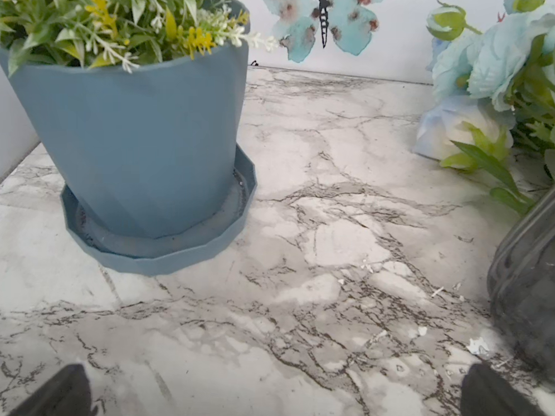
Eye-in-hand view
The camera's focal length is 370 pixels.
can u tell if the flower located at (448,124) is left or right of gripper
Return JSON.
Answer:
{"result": "right"}
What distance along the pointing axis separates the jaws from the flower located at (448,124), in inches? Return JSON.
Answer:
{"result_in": 8.8}
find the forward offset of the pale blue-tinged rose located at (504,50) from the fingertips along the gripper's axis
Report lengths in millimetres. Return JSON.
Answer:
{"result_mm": 202}
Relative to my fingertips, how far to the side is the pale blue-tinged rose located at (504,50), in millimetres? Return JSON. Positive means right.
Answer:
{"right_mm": 162}
